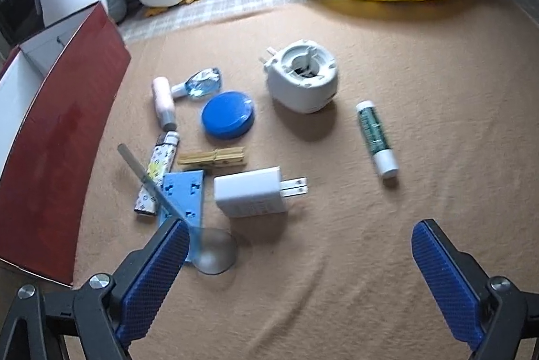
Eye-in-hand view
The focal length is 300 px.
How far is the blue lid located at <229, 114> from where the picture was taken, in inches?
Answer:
10.5 in.
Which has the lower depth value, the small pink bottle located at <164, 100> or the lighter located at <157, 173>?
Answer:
The lighter.
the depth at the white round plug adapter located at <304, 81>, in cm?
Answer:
24.0 cm.
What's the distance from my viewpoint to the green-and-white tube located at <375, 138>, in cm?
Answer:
23.7 cm.
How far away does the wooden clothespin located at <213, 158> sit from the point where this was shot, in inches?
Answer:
9.6 in.
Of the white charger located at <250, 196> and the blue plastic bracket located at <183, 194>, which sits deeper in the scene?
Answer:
The blue plastic bracket.
